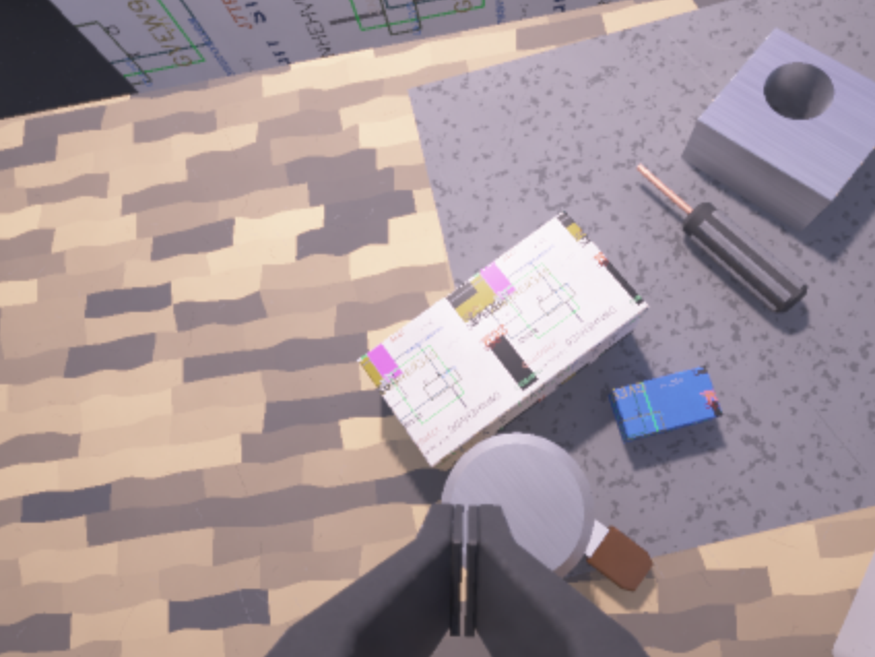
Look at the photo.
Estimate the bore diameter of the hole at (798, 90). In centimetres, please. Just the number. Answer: 3.9
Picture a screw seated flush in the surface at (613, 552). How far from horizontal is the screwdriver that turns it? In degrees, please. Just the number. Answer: 89
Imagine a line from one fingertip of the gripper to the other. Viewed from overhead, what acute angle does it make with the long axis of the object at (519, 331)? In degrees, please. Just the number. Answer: 38
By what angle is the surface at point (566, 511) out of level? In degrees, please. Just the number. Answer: 0
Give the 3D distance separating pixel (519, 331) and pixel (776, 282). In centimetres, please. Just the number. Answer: 15.1
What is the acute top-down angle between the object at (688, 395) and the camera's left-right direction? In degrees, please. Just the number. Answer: 13
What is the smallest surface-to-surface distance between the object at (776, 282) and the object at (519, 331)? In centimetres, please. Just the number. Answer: 6.1
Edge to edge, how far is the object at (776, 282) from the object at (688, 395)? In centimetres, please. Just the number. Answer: 5.5
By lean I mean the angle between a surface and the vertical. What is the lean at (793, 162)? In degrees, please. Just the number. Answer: 89
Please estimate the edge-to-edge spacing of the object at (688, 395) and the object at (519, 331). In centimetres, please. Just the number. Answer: 2.2
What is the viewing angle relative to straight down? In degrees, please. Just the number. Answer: 20
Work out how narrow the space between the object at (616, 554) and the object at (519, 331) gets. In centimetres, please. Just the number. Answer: 7.2
